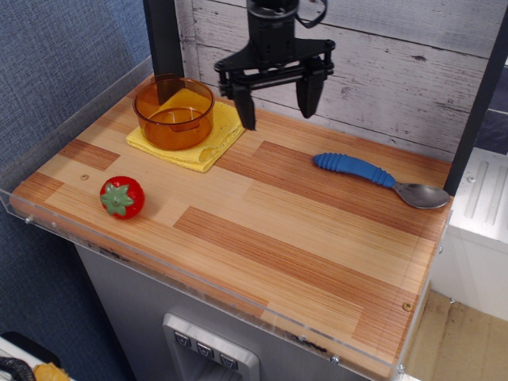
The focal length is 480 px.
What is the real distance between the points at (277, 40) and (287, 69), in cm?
4.2
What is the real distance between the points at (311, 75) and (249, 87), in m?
0.054
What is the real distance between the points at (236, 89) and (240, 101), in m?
0.013
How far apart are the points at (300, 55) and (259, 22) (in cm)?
5.3
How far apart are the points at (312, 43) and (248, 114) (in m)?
0.080
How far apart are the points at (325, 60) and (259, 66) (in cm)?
6.1
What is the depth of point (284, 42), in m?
0.380
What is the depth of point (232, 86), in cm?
40.7
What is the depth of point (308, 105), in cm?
43.2
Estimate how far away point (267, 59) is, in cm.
38.8
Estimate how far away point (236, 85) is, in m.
0.400
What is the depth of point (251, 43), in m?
0.413
